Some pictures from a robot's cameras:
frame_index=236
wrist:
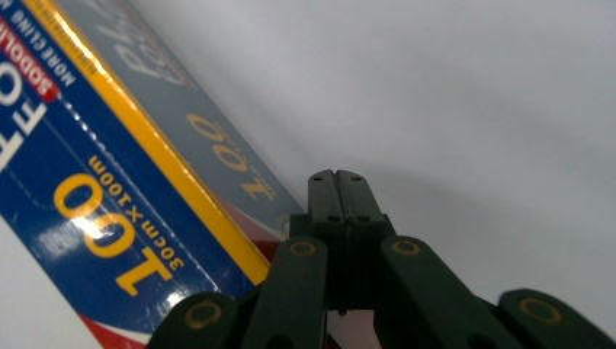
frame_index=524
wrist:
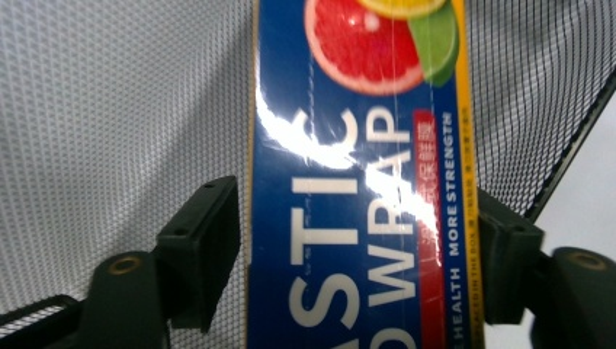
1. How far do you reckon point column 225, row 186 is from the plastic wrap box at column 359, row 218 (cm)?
Just about 4.3 centimetres.
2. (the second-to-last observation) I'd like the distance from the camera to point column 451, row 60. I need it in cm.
Looks like 17.7 centimetres.
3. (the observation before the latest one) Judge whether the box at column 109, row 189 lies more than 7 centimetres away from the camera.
yes
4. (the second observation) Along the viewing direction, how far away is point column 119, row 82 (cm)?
19.8 centimetres, roughly.
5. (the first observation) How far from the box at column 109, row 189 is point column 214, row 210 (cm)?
My estimate is 5.1 centimetres.
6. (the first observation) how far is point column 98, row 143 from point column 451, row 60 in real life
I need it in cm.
That's roughly 17.8 centimetres.
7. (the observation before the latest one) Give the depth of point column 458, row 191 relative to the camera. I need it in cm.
Maybe 18.1 centimetres.
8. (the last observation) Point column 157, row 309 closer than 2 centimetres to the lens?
no
